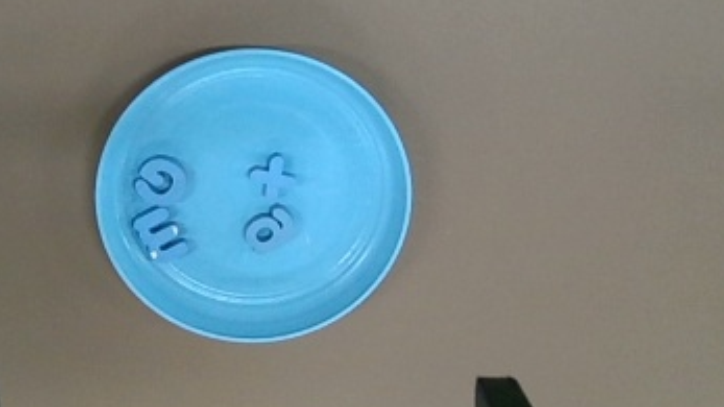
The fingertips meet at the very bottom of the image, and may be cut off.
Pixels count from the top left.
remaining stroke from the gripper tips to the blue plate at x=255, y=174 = 0.354 m
